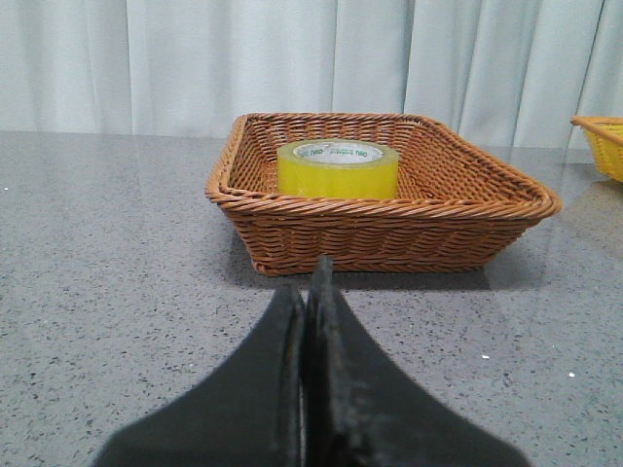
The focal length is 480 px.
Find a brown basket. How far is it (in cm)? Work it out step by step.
Pixel: (463, 204)
Edge pixels: (206, 194), (555, 194)
Size in pixels = 555 - 206 = 349 px
Real size: about 23.7 cm
Distance = focal length * real size / size in pixels = 480 * 23.7 / 349 = 32.6 cm
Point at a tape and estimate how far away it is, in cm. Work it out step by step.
Pixel: (347, 169)
Edge pixels: (277, 168), (397, 168)
Size in pixels = 397 - 277 = 120 px
Real size: about 10.4 cm
Distance = focal length * real size / size in pixels = 480 * 10.4 / 120 = 41.6 cm
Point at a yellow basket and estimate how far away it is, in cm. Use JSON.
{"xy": [602, 130], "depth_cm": 56.8}
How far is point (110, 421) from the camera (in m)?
0.214
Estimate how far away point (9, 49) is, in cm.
71.4
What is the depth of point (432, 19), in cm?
71.7
